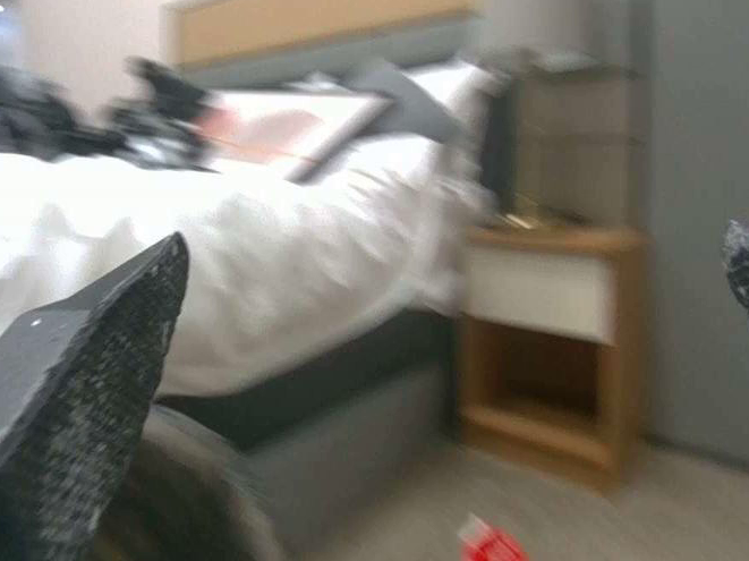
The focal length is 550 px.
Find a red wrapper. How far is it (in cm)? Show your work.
Position in the image: (493, 550)
Edges: (460, 549), (524, 549)
Apparent size = 524 - 460 = 64 px
Physical size ≈ 11.2 cm
Depth = focal length × physical size / apparent size = 550 × 11.2 / 64 = 96.2 cm
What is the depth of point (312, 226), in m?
0.908
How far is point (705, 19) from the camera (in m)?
1.236
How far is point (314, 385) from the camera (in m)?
0.927
